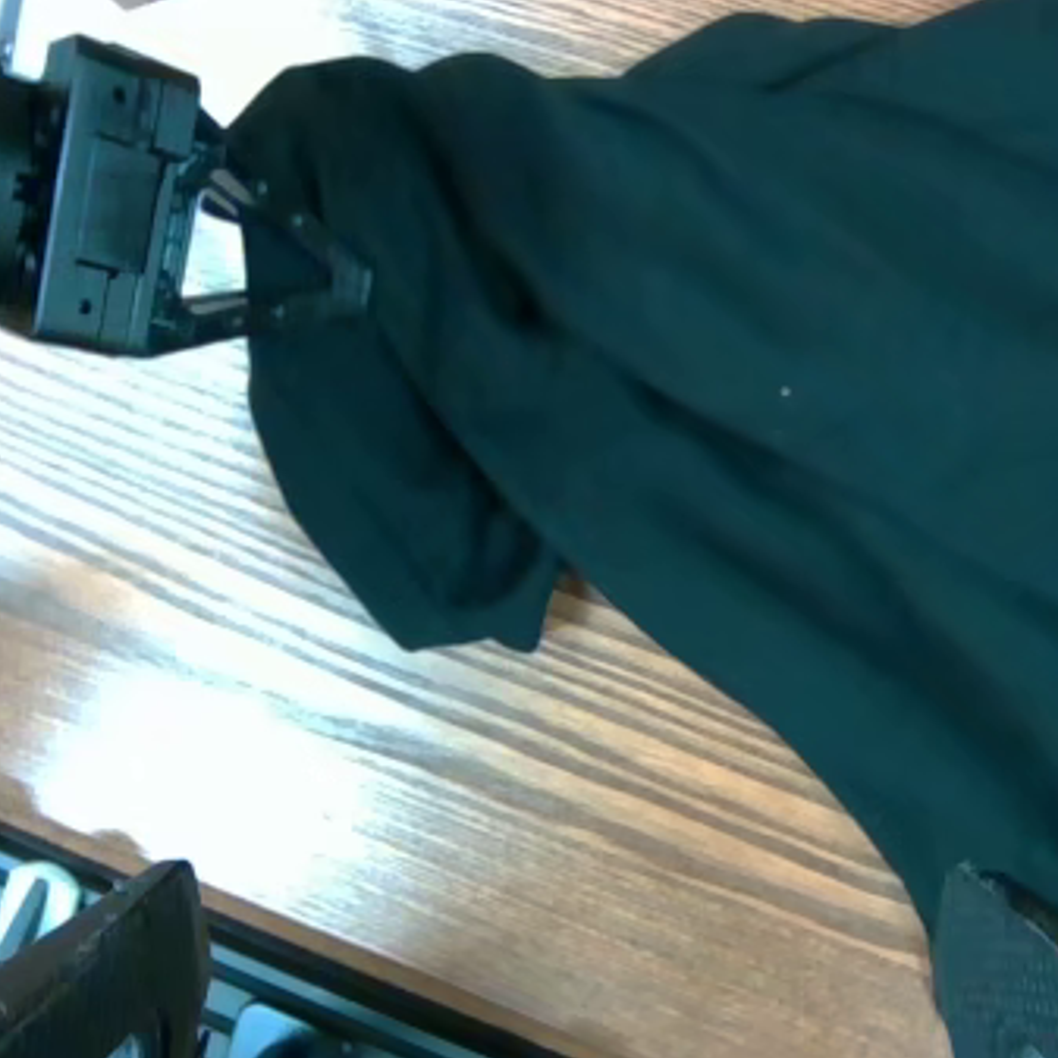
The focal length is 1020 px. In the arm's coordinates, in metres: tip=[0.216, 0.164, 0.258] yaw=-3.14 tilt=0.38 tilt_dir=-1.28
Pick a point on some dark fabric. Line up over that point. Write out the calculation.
Dark fabric: pixel (1003, 343)
Going straight down, the gripper lands at: (681, 601)
Error right in the picture ≈ 0.095 m
Error up in the picture ≈ 0.082 m
Picture right, in the arm's axes = (cos(yaw), sin(yaw)) = (cos(-3.14), sin(-3.14)) = (-1.000, -0.002)
Picture up, in the arm's axes = (-sin(yaw), cos(yaw)) = (0.002, -1.000)
Move = error right × picture right + error up × picture up = 0.095 × (-1.000, -0.002) + 0.082 × (0.002, -1.000) = (-0.095, -0.082) m
New position = tip + move = (0.216, 0.164) + (-0.095, -0.082) = (0.121, 0.082) m
Length of the move = √((-0.095)² + (-0.082)²) = 0.125 m
Lined up before moving (within 0.02 m)? 0.125 ≥ 0.02, so no
